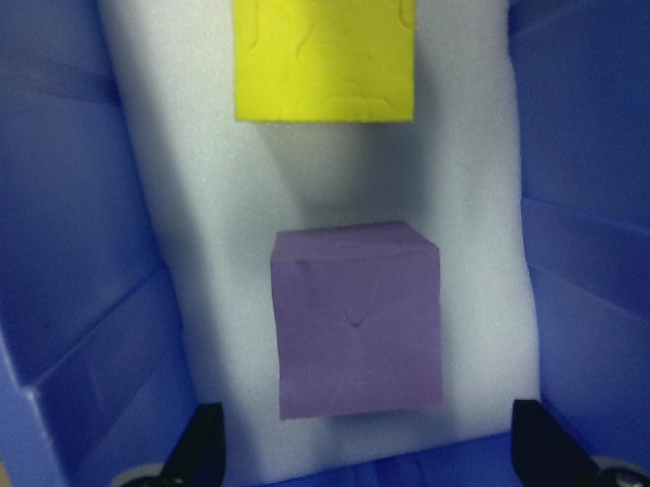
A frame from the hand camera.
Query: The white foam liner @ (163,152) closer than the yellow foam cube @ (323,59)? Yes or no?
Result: No.
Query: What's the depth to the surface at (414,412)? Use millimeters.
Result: 244
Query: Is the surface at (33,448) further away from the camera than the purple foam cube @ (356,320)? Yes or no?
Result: No.
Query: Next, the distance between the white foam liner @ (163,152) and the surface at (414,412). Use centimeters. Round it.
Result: 18
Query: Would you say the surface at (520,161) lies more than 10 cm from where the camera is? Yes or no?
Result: Yes.
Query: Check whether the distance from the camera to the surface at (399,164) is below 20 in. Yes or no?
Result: Yes.
